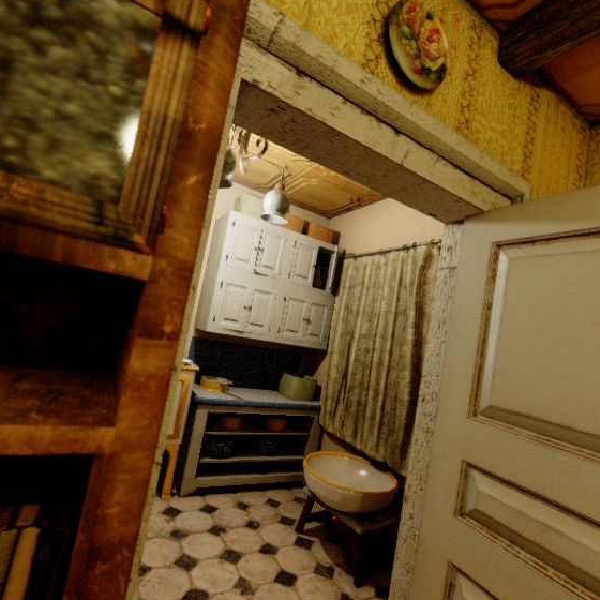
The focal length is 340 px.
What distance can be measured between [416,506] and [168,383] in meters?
1.43

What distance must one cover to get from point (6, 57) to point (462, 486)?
160 centimetres

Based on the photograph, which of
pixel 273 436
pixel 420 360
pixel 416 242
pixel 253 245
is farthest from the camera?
pixel 273 436

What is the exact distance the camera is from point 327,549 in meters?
2.44

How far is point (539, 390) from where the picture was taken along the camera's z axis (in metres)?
1.11

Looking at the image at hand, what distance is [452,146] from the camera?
124 cm

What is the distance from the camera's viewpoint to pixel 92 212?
374 mm

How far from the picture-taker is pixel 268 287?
10.9 ft

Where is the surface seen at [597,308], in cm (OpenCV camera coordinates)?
(89, 2, 102)

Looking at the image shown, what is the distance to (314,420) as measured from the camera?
11.1ft

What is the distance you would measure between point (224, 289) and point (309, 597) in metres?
2.26

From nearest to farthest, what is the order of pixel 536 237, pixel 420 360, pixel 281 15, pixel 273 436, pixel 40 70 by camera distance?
1. pixel 40 70
2. pixel 281 15
3. pixel 536 237
4. pixel 420 360
5. pixel 273 436

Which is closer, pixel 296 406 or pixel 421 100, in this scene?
pixel 421 100

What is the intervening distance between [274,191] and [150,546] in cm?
248

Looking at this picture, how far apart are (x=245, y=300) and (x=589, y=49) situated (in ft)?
8.74

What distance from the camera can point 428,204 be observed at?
4.74ft

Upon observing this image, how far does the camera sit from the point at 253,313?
10.6 ft

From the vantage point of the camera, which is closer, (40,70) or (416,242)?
(40,70)

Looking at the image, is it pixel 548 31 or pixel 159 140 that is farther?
pixel 548 31

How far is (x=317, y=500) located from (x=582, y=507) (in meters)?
1.86

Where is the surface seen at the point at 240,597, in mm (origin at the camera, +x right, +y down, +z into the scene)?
(-329, 1646, 1878)

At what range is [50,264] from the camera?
1.40 ft

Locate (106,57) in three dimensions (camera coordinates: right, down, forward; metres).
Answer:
(-0.22, -0.27, 0.39)
